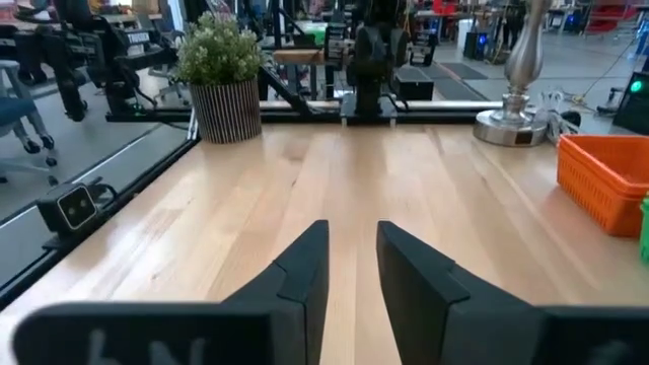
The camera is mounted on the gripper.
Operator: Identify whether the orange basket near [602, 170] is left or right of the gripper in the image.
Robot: right
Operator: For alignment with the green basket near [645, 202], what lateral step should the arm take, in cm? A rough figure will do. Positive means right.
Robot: +31
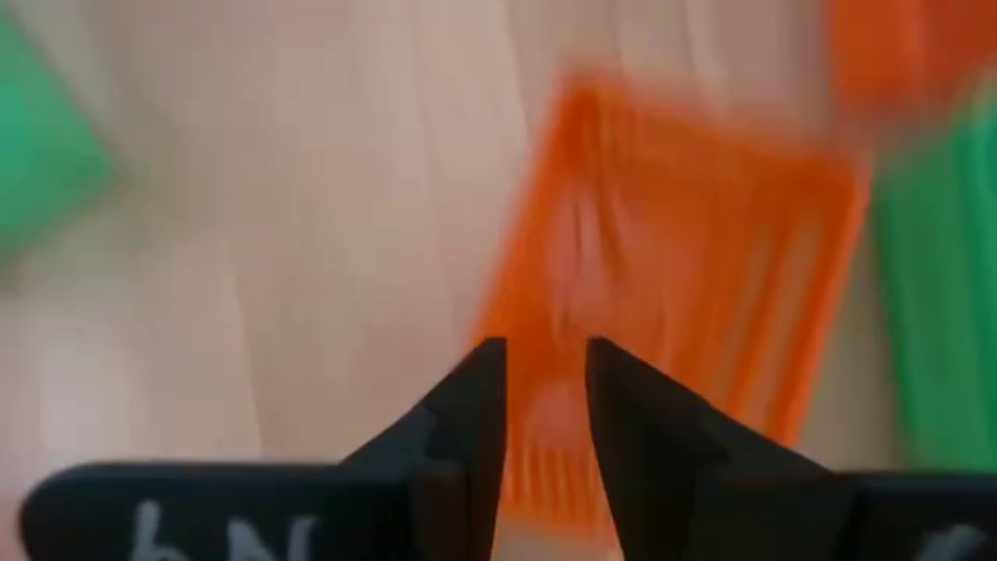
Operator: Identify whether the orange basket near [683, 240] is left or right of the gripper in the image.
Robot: right
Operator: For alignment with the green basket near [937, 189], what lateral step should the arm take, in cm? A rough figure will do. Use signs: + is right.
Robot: +16
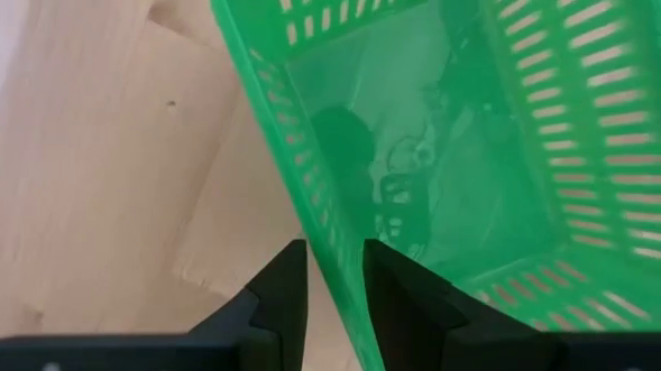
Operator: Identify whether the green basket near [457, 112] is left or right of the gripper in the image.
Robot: right
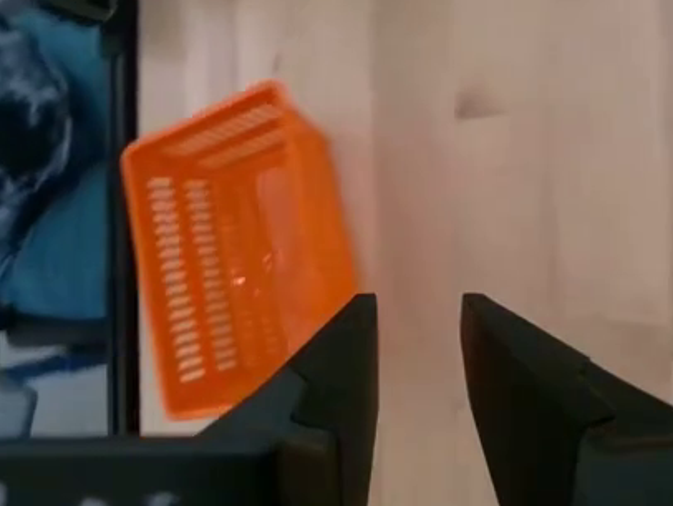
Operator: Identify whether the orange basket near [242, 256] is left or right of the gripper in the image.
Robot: left
